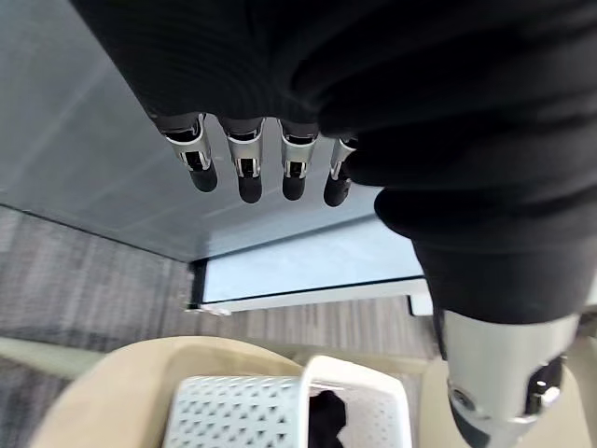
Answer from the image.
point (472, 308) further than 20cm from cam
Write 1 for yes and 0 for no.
0

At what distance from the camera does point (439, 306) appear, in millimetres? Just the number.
100

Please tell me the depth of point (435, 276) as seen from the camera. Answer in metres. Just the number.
0.091

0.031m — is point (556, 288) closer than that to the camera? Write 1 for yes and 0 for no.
0

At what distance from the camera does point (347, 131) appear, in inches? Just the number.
2.7

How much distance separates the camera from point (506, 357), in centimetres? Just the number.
9.7

